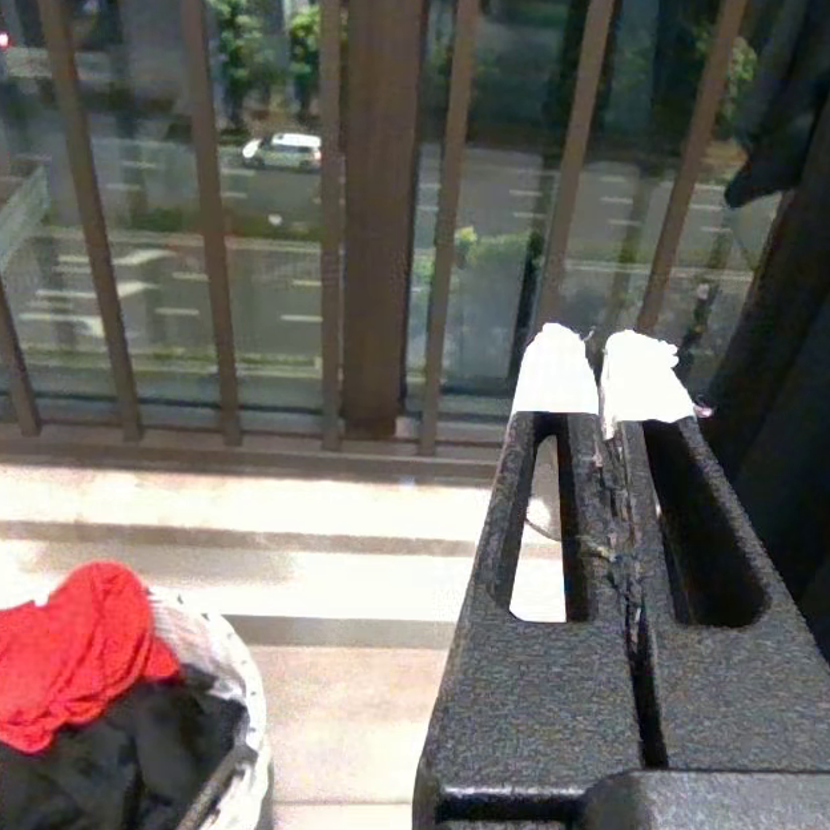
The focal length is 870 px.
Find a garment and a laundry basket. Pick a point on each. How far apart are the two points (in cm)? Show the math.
Garment: pixel (65, 652), depth ≈ 82.7 cm
Laundry basket: pixel (225, 822), depth ≈ 73.3 cm
Offset across the image ≈ 22.0 cm
Depth offset = 82.7 - 73.3 = 9.4 cm
Distance = sqrt(offset across the image^2 + depth offset^2) = sqrt(22.0^2 + 9.4^2) = 23.9 cm
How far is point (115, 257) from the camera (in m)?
1.009
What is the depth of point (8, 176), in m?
0.937
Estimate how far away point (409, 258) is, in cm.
99.4
